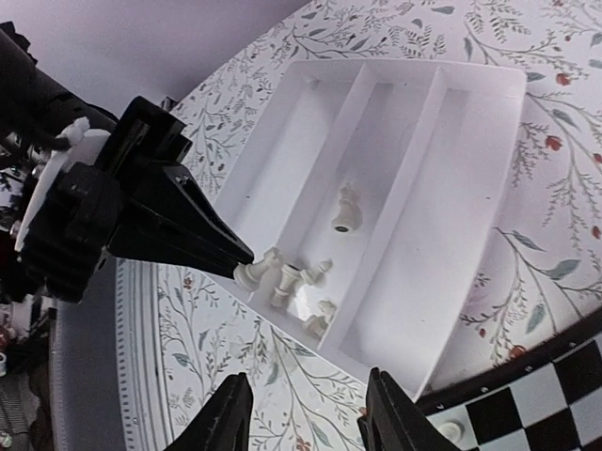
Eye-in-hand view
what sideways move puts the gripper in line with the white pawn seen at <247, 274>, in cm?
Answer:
3.2 centimetres left
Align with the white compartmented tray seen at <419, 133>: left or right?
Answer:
right
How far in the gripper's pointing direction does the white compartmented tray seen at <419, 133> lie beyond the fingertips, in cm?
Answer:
19.4 centimetres
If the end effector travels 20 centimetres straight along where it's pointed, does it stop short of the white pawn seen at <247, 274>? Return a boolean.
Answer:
false
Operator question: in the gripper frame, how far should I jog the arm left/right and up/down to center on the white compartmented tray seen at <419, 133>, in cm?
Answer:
9.6 centimetres right, 4.9 centimetres up
